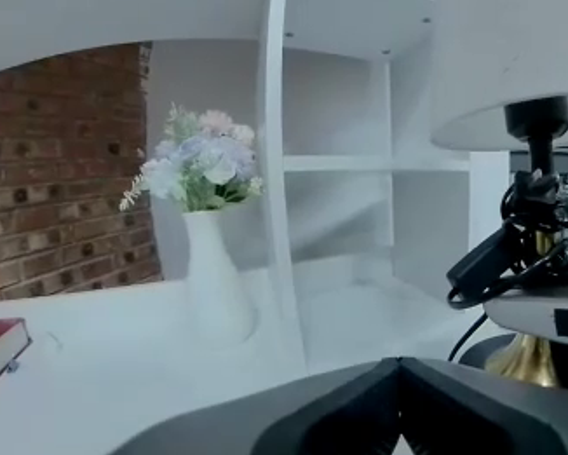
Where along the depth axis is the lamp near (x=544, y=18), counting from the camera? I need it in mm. About 56 millimeters.
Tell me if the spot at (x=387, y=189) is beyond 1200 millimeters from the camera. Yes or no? No
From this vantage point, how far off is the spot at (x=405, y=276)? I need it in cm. About 49.2 centimeters from the camera.
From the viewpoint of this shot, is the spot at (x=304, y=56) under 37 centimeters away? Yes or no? No
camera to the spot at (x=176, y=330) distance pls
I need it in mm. 465 millimeters.
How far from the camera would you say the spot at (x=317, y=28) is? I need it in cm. Roughly 36.4 centimeters.
